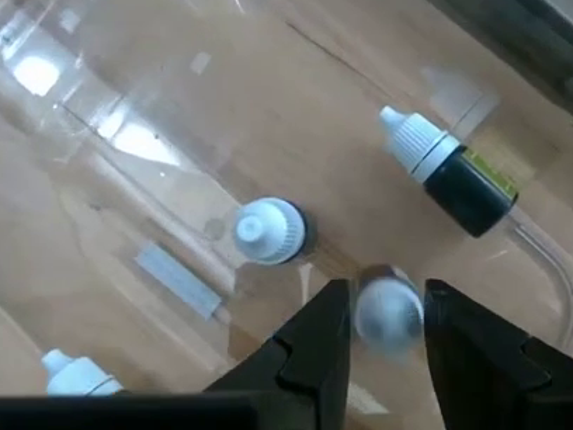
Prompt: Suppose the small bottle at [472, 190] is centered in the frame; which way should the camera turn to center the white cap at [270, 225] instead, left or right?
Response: Left

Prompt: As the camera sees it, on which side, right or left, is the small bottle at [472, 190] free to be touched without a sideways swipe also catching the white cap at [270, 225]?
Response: Right

